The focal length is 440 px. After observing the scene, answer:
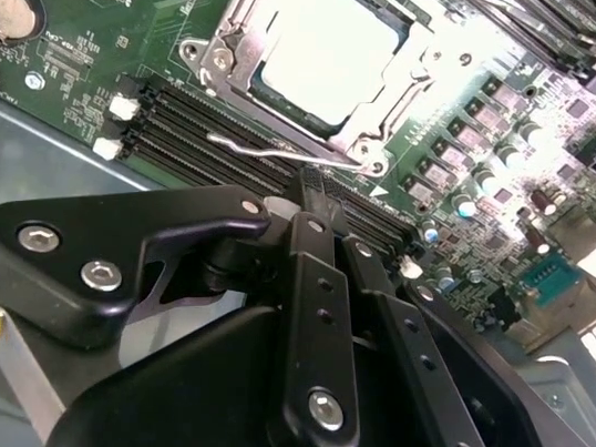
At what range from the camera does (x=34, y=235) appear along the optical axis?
71 mm

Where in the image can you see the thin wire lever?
(260,152)

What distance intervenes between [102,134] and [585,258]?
0.218 m

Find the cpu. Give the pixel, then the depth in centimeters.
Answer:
(334, 56), 16.8 centimeters

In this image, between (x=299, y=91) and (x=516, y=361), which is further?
(x=516, y=361)

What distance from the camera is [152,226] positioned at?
0.286 ft

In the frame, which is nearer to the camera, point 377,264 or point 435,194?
point 377,264

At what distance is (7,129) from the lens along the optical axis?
18.1cm

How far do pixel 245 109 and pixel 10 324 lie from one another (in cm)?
13.7

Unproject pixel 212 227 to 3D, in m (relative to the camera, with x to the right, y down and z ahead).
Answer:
(-0.019, 0.001, 0.099)

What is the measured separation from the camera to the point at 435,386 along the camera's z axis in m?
0.078

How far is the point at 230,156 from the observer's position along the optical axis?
0.197 meters

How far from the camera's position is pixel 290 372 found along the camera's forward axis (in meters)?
0.066

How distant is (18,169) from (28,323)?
0.146 m

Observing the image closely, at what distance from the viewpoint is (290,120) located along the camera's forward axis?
18.5cm

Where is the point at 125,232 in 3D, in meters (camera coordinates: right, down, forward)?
(-0.033, 0.002, 0.082)

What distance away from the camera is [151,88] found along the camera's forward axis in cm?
17.0

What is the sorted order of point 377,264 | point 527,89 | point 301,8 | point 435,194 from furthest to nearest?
point 435,194, point 527,89, point 301,8, point 377,264
